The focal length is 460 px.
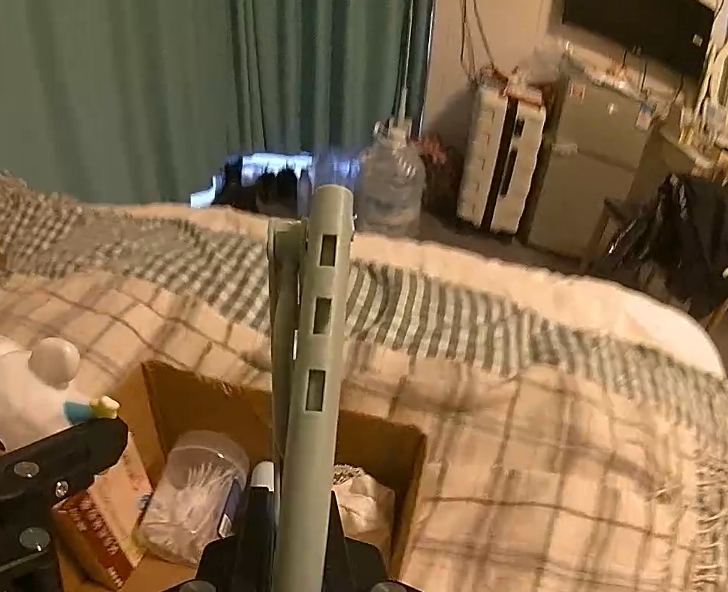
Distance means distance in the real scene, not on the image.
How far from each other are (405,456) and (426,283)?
0.979 ft

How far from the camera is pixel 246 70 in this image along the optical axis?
208.1cm

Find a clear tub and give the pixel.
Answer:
(192, 486)

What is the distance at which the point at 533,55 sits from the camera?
6.032 ft

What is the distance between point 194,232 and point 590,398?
1.642 ft

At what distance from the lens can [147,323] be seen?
0.424 m

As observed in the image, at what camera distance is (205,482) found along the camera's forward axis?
11.51 inches

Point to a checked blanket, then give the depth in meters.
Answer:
[554, 480], 0.338 meters

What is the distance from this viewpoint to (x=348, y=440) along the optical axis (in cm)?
30.3

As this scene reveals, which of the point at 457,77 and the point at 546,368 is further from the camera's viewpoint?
the point at 457,77

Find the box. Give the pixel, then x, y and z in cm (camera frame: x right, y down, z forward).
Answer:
(380,449), at (1.3, 10.2, 30.0)

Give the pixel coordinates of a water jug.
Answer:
(388,177)

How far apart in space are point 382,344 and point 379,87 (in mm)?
2004

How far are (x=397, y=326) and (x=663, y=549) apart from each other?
0.345 m

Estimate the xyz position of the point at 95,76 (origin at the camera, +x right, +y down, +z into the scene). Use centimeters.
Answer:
(-76.2, -71.2, 112.5)

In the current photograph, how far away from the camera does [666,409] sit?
405 mm

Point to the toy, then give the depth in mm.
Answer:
(4, 387), 109 mm

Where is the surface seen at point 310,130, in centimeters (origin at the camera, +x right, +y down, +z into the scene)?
(-24.9, -87.0, 231.0)

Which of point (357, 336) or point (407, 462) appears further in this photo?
point (357, 336)

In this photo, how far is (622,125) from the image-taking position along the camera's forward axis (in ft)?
5.295

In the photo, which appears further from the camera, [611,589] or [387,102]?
[387,102]

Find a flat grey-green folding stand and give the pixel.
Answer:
(310, 405)

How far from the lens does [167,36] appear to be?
1.463 m
